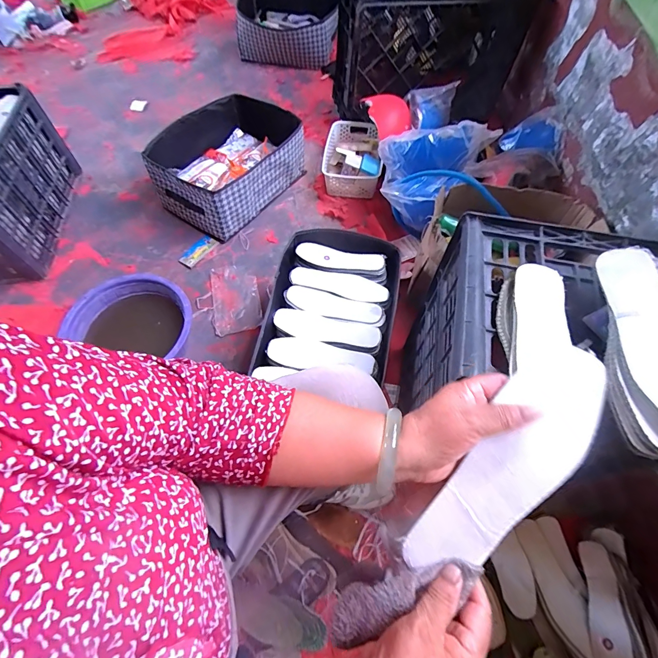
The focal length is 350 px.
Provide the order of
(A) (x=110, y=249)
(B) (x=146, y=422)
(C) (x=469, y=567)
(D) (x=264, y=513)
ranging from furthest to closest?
1. (A) (x=110, y=249)
2. (D) (x=264, y=513)
3. (C) (x=469, y=567)
4. (B) (x=146, y=422)

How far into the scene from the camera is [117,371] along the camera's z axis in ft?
0.845

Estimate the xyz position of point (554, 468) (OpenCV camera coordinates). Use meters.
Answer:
(0.176, 0.109, 0.277)

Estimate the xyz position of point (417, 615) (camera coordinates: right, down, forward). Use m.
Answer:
(0.066, 0.213, 0.264)

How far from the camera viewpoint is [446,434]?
28.8 centimetres

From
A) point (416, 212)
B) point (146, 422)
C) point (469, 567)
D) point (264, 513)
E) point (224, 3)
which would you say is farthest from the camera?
point (224, 3)

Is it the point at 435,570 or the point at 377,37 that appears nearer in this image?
the point at 435,570

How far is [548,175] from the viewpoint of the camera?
40.89 inches

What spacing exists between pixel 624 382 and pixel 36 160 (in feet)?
5.075

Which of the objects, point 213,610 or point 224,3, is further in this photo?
point 224,3

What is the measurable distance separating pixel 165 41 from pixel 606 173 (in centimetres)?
200.4

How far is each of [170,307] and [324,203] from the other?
1.968ft

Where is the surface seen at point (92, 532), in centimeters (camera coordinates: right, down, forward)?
(-13.3, 11.4, 20.0)

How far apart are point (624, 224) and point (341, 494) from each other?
2.712ft

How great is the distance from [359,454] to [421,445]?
52 mm

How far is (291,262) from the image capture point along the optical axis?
0.888 meters

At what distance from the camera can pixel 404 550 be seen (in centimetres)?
30.8

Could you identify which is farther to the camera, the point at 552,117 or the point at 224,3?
the point at 224,3

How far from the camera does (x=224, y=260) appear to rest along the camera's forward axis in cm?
105.0

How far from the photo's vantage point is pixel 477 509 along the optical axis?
0.298 metres

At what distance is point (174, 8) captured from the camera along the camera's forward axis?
5.959 ft

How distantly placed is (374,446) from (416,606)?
4.72 inches

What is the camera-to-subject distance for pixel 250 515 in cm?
39.7
